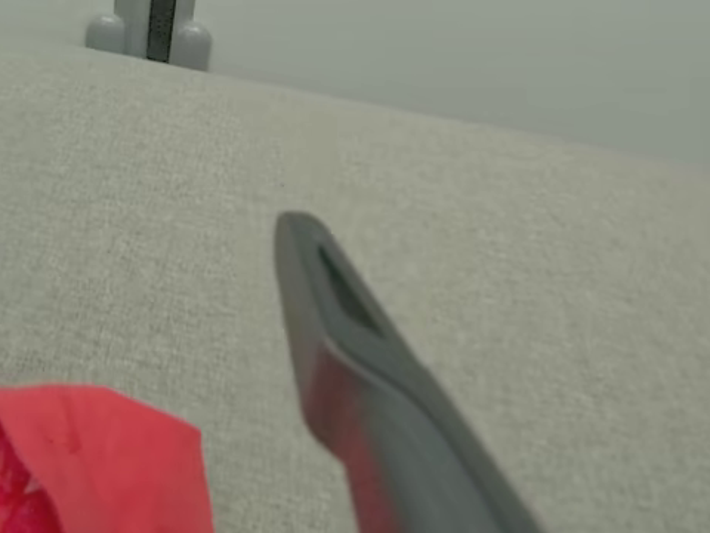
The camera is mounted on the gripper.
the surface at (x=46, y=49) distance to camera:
0.348m
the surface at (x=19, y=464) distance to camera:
0.138m
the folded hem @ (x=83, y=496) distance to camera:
0.134m
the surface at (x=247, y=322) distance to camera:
0.228m
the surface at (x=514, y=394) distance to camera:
0.241m
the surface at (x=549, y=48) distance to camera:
0.700m
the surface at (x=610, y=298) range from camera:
0.294m
